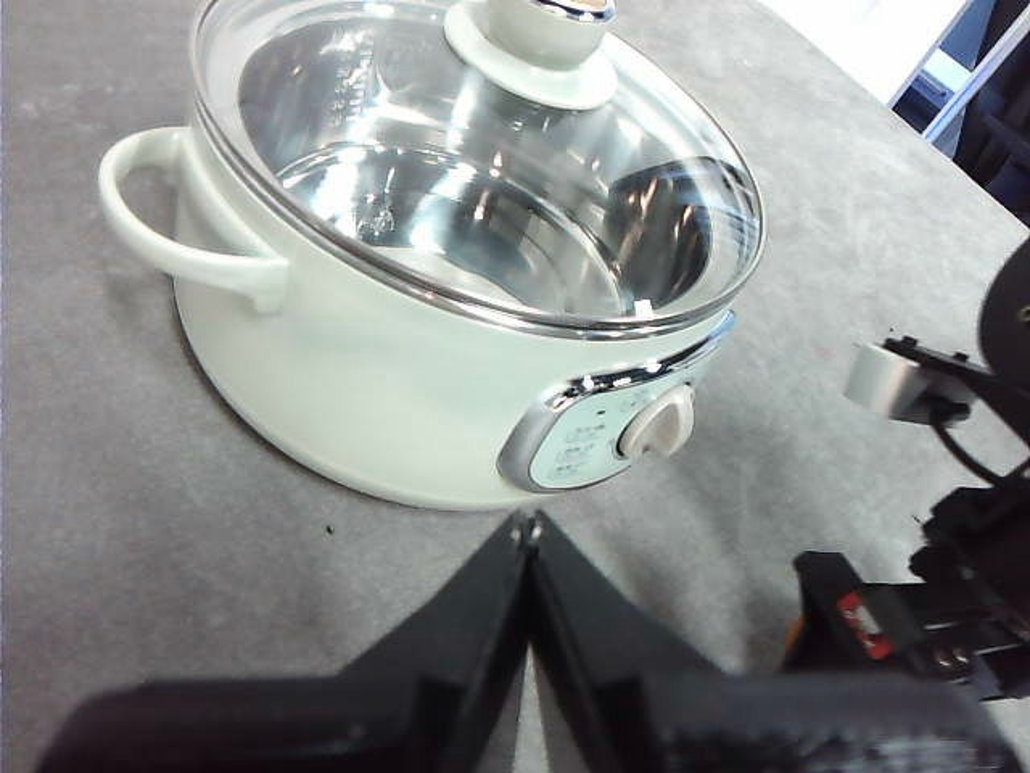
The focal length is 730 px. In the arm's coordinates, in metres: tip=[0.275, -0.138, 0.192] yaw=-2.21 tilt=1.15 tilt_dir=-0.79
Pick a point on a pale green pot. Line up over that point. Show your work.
Pale green pot: at (372, 356)
Spot straight below the gripper: below the image
Error right in the image ~ -0.032 m
Error up in the image ~ 0.106 m
Image right, in the arm's axes = (cos(yaw), sin(yaw)) = (cos(-2.21), sin(-2.21)) = (-0.597, -0.803)
Image up, in the arm's axes = (-sin(yaw), cos(yaw)) = (0.803, -0.597)
Move = error right * image right + error up * image up = -0.032 * (-0.597, -0.803) + 0.106 * (0.803, -0.597) = (0.104, -0.038) m
Target = tip + move = (0.275, -0.138) + (0.104, -0.038) = (0.379, -0.176) m
Length of the move = sqrt(0.104**2 + (-0.038)**2) = 0.111 m
Lined up already (within 0.02 m)? 0.111 >= 0.02, so no
